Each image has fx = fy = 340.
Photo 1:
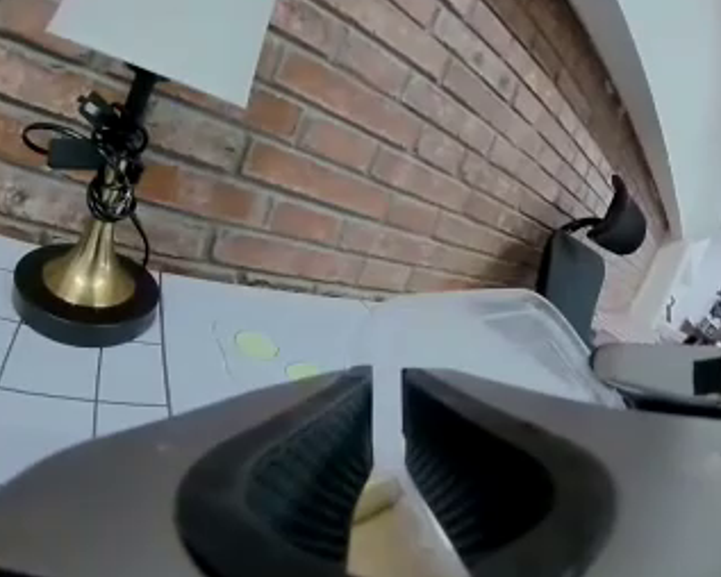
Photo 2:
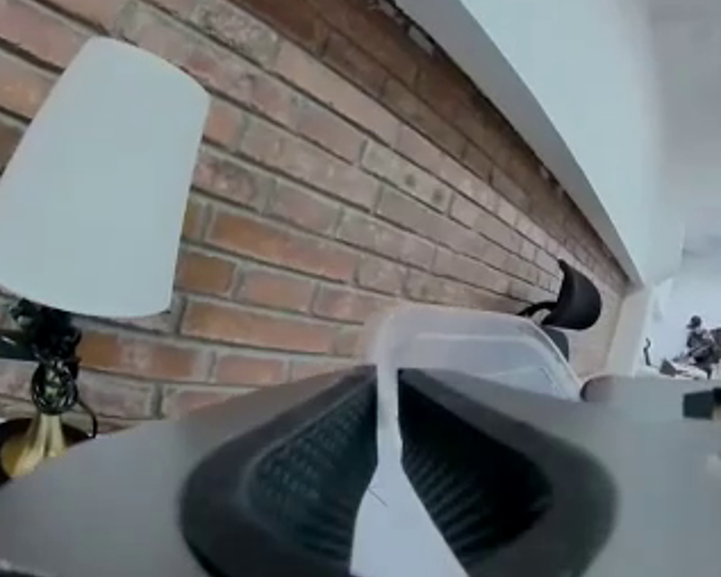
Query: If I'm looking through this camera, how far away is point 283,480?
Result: ~3.0 inches
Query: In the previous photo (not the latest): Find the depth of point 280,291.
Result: ~18.9 inches
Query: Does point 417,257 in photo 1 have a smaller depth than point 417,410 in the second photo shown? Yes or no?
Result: no
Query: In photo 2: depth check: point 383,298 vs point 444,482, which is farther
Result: point 383,298
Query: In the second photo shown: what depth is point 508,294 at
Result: ~36.3 inches
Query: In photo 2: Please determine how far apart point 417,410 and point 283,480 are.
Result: ~1.8 inches
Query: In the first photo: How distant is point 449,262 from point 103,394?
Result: ~24.0 inches
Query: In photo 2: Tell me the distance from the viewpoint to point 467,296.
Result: ~31.0 inches
